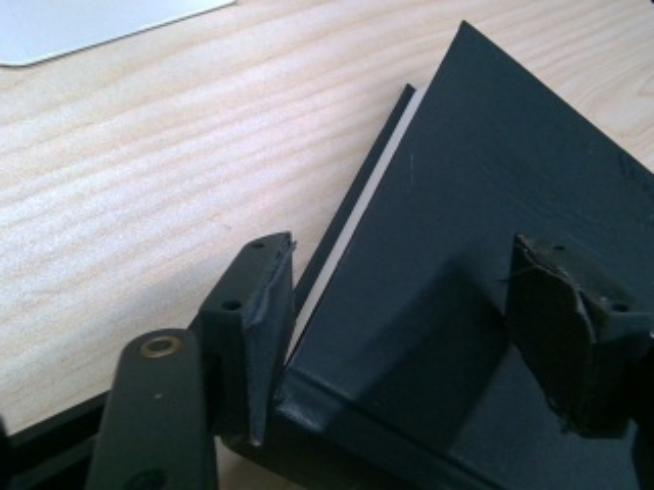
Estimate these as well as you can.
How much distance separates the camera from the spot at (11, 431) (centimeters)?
9.5 centimetres.

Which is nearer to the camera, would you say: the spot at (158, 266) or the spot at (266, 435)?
The spot at (266, 435).

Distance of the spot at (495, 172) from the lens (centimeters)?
13.5 centimetres.

